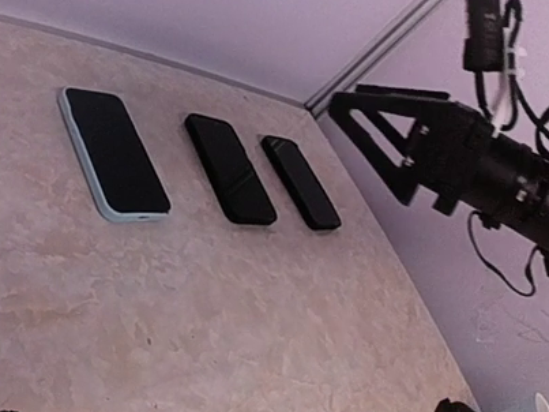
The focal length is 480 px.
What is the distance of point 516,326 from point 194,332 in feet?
1.953

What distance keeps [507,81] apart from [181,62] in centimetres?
51.2

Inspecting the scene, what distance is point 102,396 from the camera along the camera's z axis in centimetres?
28.1

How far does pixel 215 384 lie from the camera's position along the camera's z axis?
1.169 feet

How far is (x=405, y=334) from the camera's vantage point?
63.1cm

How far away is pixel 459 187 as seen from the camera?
0.946 ft

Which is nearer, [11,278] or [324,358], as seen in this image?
[11,278]

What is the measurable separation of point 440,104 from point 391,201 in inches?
24.31

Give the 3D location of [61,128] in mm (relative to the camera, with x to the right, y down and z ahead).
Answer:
(-190, -70, 401)

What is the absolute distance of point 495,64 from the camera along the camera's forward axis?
0.282 meters

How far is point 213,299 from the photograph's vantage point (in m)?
0.412

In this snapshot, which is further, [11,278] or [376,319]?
[376,319]

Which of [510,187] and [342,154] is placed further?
[342,154]

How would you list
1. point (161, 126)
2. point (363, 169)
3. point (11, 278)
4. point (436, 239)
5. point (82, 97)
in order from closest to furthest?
point (11, 278) → point (82, 97) → point (161, 126) → point (436, 239) → point (363, 169)

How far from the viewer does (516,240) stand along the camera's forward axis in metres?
0.732

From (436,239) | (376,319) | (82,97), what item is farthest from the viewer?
(436,239)

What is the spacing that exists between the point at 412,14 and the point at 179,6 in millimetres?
465

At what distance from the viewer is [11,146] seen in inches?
13.54

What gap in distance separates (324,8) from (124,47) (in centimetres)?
32.9

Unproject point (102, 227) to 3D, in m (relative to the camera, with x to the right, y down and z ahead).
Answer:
(-0.137, 0.017, 0.370)

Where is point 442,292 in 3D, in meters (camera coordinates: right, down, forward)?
(0.296, 0.151, 0.807)

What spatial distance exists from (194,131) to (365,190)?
45.5 centimetres

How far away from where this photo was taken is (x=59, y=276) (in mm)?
312
